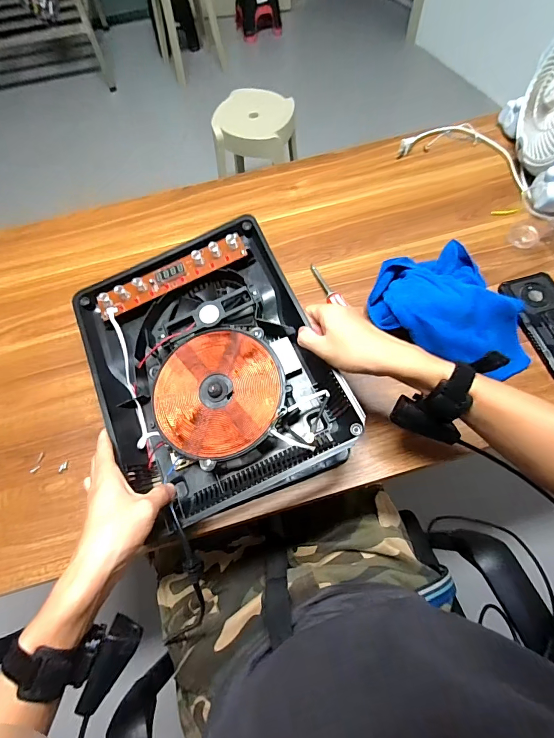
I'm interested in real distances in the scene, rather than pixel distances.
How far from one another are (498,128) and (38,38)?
2443mm

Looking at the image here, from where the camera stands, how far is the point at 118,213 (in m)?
0.747

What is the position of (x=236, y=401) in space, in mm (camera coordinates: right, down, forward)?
(-46, 37, 434)

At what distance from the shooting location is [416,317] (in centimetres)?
51.1

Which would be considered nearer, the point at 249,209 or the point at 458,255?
the point at 458,255

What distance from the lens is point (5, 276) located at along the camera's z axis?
658 mm

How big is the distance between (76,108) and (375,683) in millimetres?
2752

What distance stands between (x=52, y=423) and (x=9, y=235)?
0.422m

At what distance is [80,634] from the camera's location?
31.6 centimetres

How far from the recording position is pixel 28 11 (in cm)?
188.5

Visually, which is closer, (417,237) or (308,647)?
(308,647)

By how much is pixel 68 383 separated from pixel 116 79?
2.441 meters

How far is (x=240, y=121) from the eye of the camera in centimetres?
128.0

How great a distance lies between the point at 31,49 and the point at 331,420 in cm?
277.8

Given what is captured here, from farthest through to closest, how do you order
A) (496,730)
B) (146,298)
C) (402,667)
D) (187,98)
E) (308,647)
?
(187,98)
(146,298)
(308,647)
(402,667)
(496,730)

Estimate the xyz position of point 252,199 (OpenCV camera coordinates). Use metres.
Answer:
(-0.044, -0.310, 0.694)

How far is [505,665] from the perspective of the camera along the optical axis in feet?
1.033

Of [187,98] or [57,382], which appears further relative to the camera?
[187,98]

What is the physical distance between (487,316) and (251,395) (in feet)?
1.111

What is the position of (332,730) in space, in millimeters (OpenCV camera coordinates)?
(42, 273, 287)

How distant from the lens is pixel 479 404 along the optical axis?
0.362 metres

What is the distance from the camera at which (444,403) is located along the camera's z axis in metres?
0.371

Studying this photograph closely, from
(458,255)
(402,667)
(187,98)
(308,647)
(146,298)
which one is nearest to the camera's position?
(402,667)
